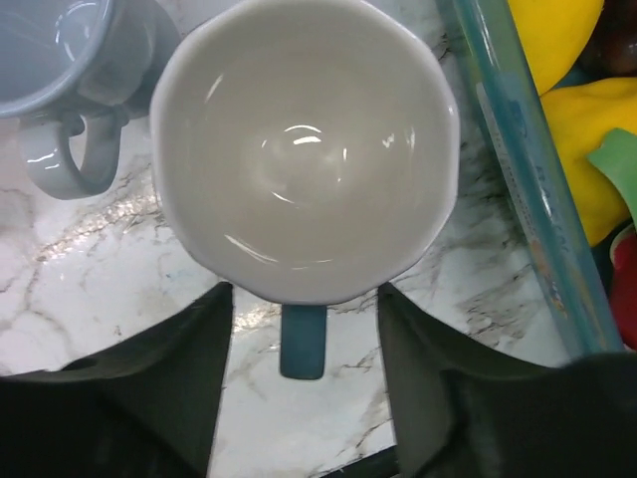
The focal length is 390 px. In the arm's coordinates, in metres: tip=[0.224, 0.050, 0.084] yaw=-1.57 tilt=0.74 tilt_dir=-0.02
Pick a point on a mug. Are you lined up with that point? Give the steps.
Mug: pixel (306, 121)
Spot straight below the gripper: (305, 292)
Error right in the picture ≈ 0.001 m
Error up in the picture ≈ 0.059 m
Picture right, in the arm's axes = (cos(yaw), sin(yaw)) = (cos(-1.57), sin(-1.57)) = (0.001, -1.000)
Picture up, in the arm's axes = (-sin(yaw), cos(yaw)) = (1.000, 0.001)
Move = error right · picture right + error up · picture up = 0.001 · (0.001, -1.000) + 0.059 · (1.000, 0.001) = (0.059, -0.001) m
New position = tip + move = (0.224, 0.050) + (0.059, -0.001) = (0.283, 0.049) m
Length of the move = √(0.059² + (-0.001)²) = 0.059 m
Lined up (within 0.02 m)? 0.059 ≥ 0.02, so no
